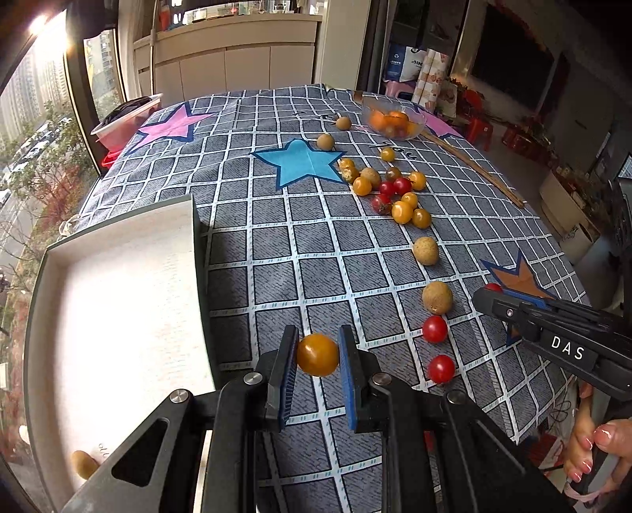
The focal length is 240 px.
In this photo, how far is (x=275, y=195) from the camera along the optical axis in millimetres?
255

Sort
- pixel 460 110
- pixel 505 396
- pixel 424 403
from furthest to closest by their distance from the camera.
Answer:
pixel 460 110
pixel 505 396
pixel 424 403

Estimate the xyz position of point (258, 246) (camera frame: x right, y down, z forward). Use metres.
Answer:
(-0.054, -0.021, 0.214)

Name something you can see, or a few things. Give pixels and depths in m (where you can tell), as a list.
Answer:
- yellow cherry tomato [318, 354]: 0.106 m
- white tray [118, 308]: 0.157 m
- pink bin [126, 118]

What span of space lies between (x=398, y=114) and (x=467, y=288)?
1.043ft

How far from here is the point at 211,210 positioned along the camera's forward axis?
0.235 m

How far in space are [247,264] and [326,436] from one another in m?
0.148

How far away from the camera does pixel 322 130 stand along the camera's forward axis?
36.6 cm

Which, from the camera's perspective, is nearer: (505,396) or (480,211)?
(505,396)

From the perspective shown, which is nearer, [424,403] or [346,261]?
[424,403]

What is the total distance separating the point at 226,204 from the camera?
24.1 centimetres

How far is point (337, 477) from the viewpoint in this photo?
11.5cm

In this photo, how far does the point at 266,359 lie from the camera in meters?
0.094

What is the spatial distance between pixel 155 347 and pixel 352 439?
0.511 ft

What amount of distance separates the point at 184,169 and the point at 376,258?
27.9cm

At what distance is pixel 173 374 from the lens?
0.138 metres

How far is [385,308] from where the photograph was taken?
0.191 metres

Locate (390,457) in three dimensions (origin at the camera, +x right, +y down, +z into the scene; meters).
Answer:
(0.018, 0.048, 0.047)
